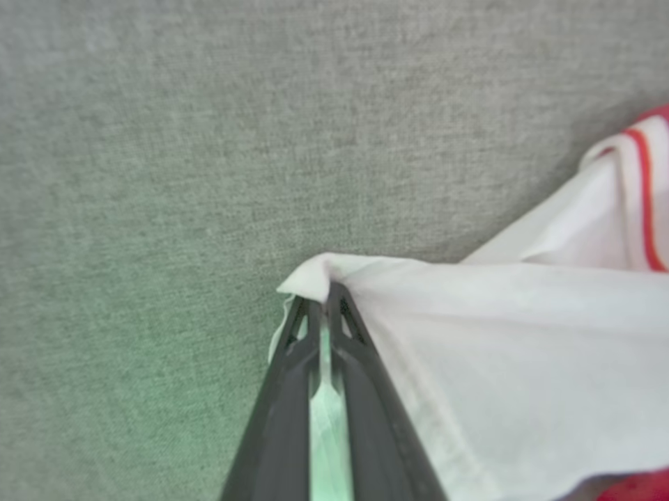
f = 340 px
Operator: Could you estimate how far point 44,293 is from the camera? A rough figure will do.
Robot: 8 centimetres.
Operator: How far away from the viewer does point 201,78 sit? A rough figure will do.
Robot: 7 centimetres.
Operator: is the camera less than 4.1 centimetres away from point 464,236
Write 1 for yes and 0 for no.
Robot: 0
Operator: Is it more than 4.1 centimetres from the camera to point 116,165? Write 1 for yes and 0 for no.
Robot: 1
